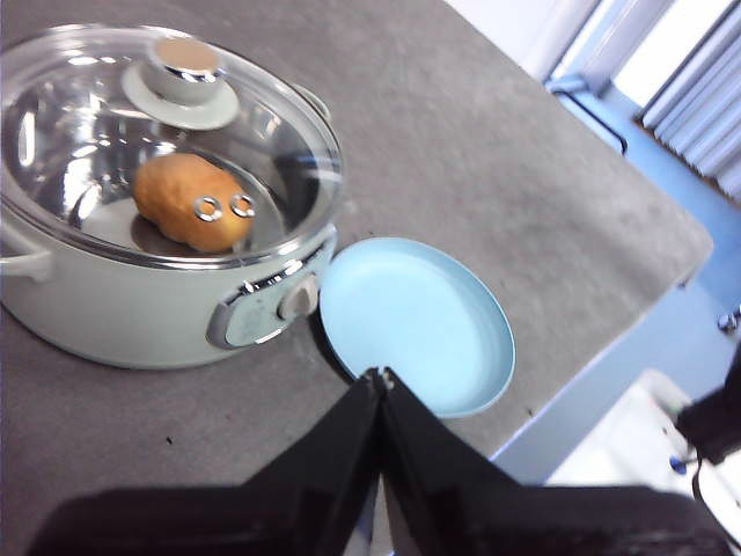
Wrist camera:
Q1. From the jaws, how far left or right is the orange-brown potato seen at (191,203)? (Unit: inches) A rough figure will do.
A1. left: 5

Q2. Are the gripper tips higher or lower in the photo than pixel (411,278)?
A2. lower

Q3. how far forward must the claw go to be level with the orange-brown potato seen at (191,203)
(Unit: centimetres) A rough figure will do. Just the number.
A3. 25

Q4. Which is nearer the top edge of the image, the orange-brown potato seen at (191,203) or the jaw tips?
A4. the orange-brown potato seen at (191,203)

